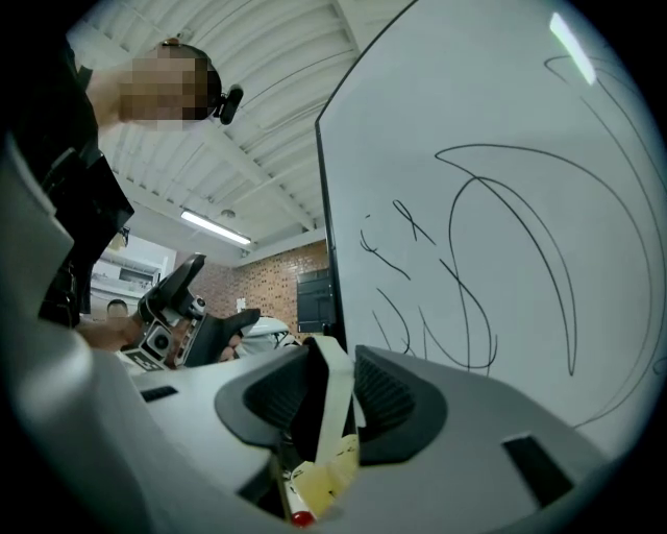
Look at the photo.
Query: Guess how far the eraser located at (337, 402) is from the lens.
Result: 0.082 m, roughly.
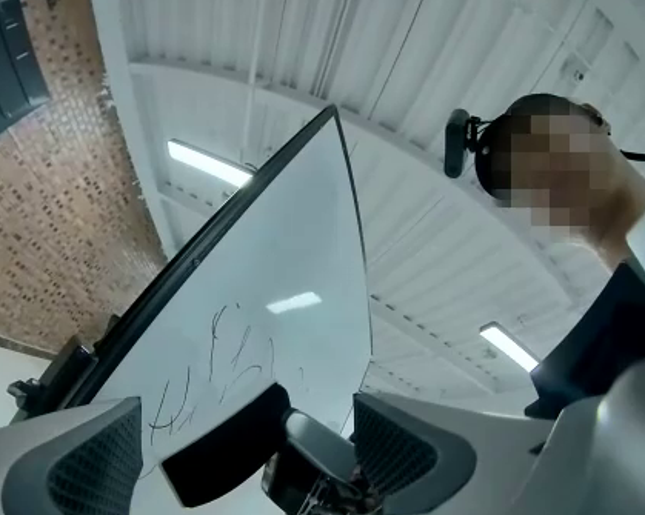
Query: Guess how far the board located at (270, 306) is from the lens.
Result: 0.310 m, roughly.
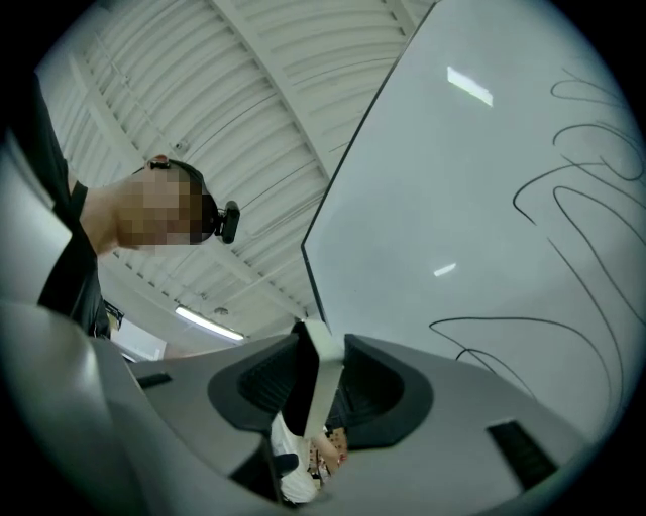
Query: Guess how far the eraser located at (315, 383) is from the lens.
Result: 0.083 m, roughly.
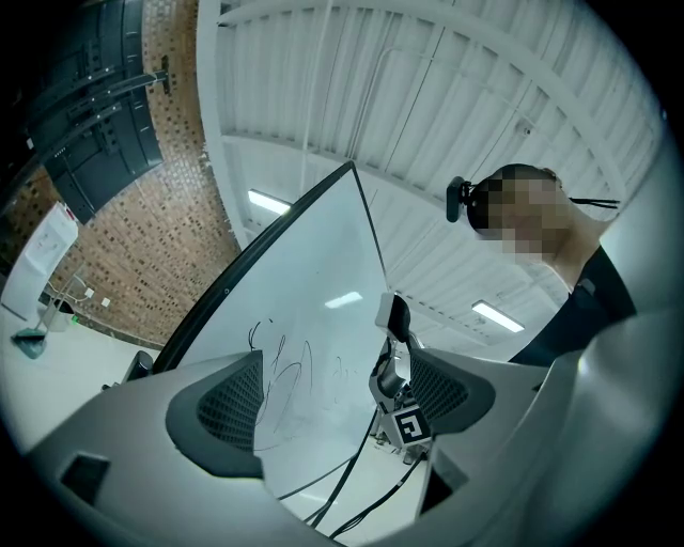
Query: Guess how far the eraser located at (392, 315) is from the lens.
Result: 0.227 m, roughly.
